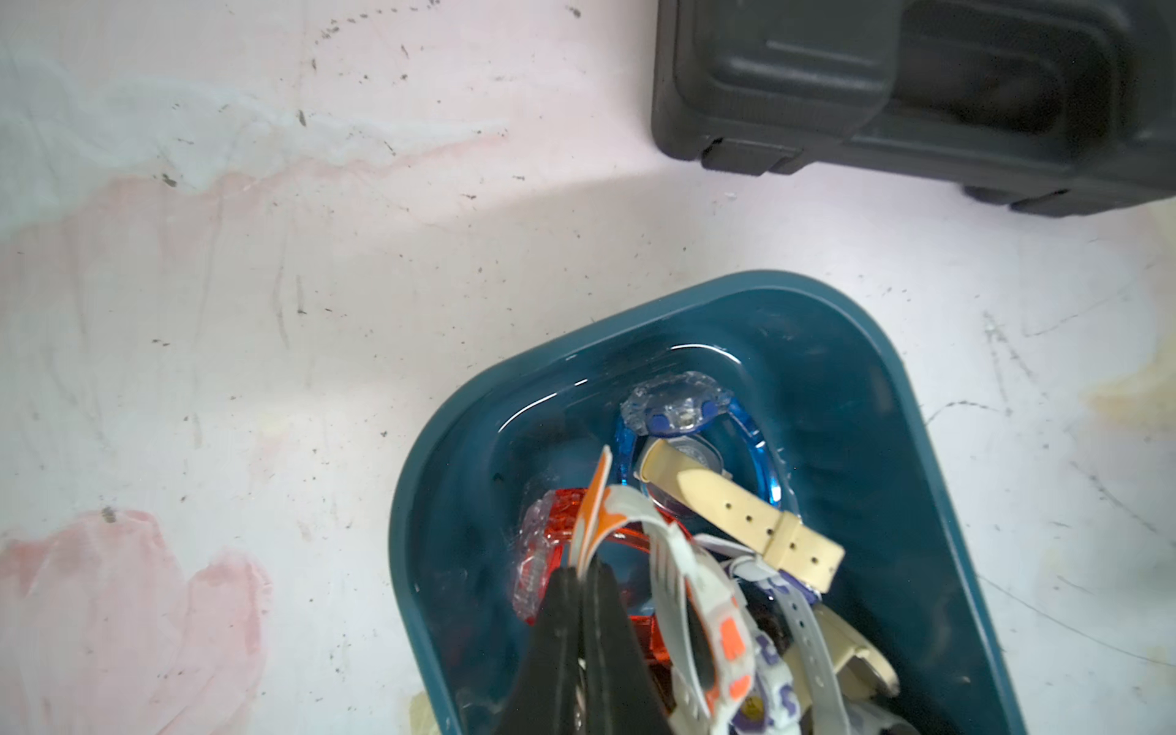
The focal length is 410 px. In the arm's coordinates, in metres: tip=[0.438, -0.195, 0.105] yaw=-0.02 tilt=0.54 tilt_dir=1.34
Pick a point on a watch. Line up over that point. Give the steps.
Watch: at (707, 618)
Spot straight below the gripper: (562, 520)
Error right in the image ≈ 0.029 m
Error up in the image ≈ -0.006 m
Image right, in the arm's axes = (cos(yaw), sin(yaw)) = (cos(-0.02), sin(-0.02)) = (1.000, -0.020)
Image up, in the arm's axes = (-sin(yaw), cos(yaw)) = (0.020, 1.000)
Move = error right × image right + error up × image up = 0.029 × (1.000, -0.020) + (-0.006) × (0.020, 1.000) = (0.029, -0.007) m
New position = tip + move = (0.438, -0.195) + (0.029, -0.007) = (0.467, -0.202) m
Length of the move = √(0.029² + (-0.007)²) = 0.030 m
Lined up before moving (within 0.02 m)? 0.030 ≥ 0.02, so no
